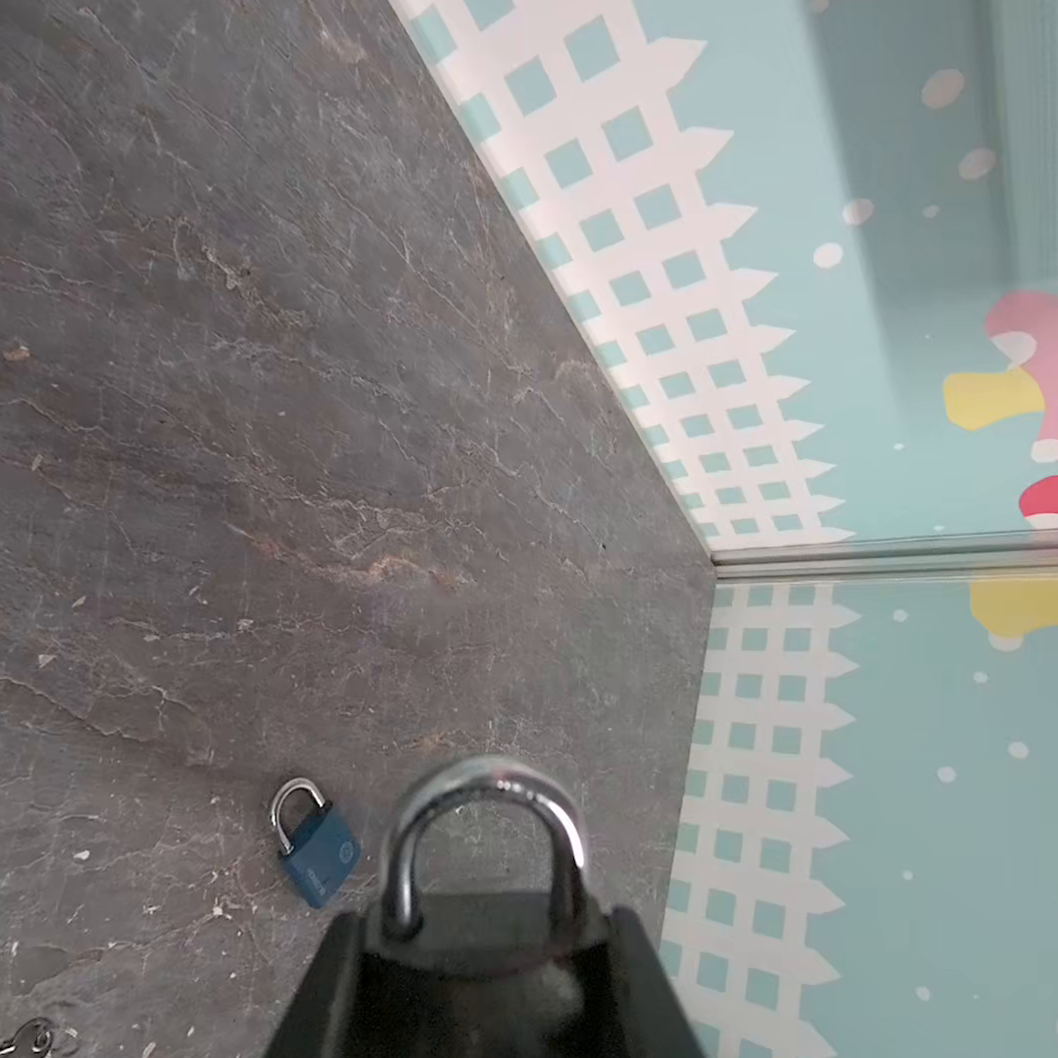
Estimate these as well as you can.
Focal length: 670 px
**Question:** If the picture were mirrored horizontally, on which side of the key at (30, 1044) would the blue padlock at (324, 852) show up, right or left?
**Answer:** Left.

**Question:** Suppose a robot labels objects in order along a horizontal pass, and the silver shackle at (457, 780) gets a later label than the key at (30, 1044). Did it start at the left or right?
**Answer:** Left.

**Question:** If you rotated this photo by 180 degrees, would the key at (30, 1044) be the lower of the two, compared with the silver shackle?
**Answer:** No.

**Question:** With view-space z negative in front of the camera, would the silver shackle or the key at (30, 1044) have a z of greater magnitude? Answer the key at (30, 1044) or the silver shackle.
**Answer:** The key.

**Question:** If the gripper drifted off the blue padlock at (324, 852) and ended up over the dark padlock at (484, 969), which way did it drift, left or right?
**Answer:** Right.

